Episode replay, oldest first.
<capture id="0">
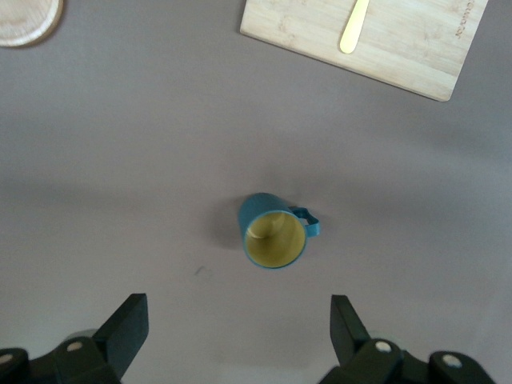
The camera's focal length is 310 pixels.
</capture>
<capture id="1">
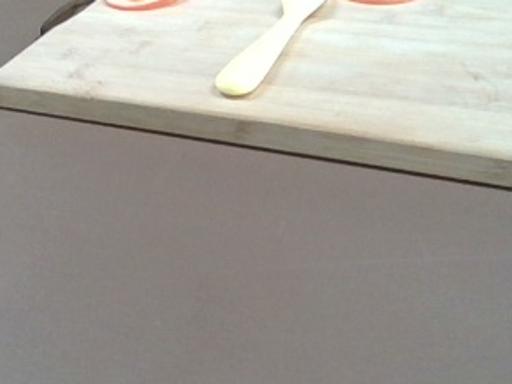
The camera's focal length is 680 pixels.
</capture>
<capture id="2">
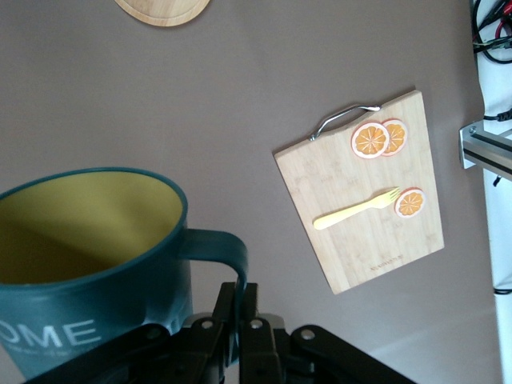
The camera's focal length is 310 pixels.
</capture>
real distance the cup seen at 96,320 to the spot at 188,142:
37.8 cm.
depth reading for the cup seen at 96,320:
10.0 cm.
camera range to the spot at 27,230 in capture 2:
14.3 cm.
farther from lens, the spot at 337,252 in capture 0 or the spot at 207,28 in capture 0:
The spot at 337,252 in capture 0.
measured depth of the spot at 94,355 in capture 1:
23.4 cm.
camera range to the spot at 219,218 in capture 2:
52.3 cm.
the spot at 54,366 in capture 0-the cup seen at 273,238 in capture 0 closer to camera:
The spot at 54,366 in capture 0.
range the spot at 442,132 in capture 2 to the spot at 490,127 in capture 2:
9.1 cm.
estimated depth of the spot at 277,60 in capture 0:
42.9 cm.
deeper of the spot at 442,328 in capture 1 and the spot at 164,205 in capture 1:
The spot at 164,205 in capture 1.
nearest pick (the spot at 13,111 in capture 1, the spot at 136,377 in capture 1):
The spot at 136,377 in capture 1.
